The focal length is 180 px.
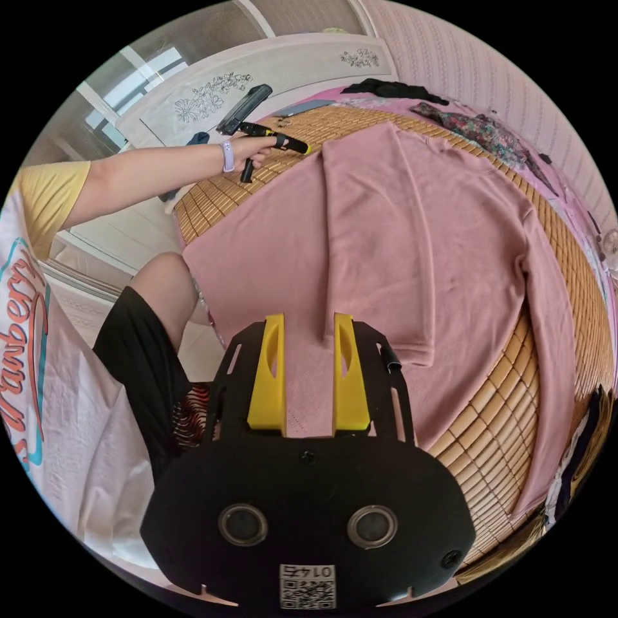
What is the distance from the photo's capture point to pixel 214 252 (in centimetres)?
38.1

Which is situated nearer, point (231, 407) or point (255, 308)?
point (231, 407)

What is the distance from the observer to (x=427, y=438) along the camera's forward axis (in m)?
0.180

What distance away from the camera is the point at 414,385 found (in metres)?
0.208

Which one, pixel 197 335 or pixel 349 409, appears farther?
pixel 197 335

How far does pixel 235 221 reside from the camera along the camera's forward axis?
0.391m

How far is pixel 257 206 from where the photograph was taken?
1.264 ft

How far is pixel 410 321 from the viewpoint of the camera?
22.8cm

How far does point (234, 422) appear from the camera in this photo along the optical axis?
0.058m

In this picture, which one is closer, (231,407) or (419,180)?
(231,407)

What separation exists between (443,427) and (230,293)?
42.2cm

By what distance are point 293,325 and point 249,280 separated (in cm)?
12.9

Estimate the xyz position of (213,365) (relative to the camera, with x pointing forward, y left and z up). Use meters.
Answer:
(1.080, 0.633, -0.346)

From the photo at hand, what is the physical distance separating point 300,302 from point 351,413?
0.760 feet

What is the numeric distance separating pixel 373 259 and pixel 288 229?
17.9 cm

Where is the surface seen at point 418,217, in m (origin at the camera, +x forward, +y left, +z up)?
(0.271, -0.204, 0.179)

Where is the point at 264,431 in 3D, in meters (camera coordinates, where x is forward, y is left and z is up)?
(0.057, 0.016, -0.043)

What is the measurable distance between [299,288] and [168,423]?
435 mm

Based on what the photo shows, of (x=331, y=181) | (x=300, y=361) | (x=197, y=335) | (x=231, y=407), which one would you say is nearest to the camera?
(x=231, y=407)

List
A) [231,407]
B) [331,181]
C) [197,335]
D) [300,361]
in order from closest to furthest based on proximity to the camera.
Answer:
[231,407], [300,361], [331,181], [197,335]

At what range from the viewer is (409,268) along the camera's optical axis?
0.249 meters

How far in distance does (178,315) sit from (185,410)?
25.5 centimetres

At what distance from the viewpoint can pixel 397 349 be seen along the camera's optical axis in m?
0.225
